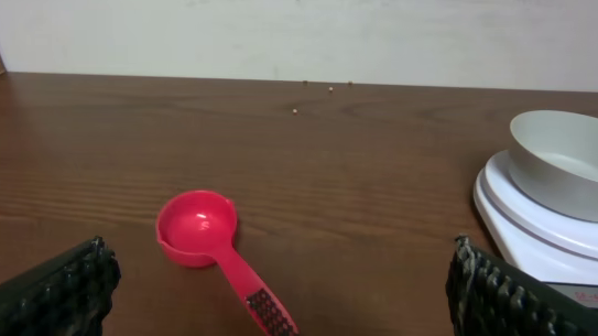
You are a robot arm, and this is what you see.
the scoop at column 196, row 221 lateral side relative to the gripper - left
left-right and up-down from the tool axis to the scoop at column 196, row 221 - left by 77 mm; down by 130 mm
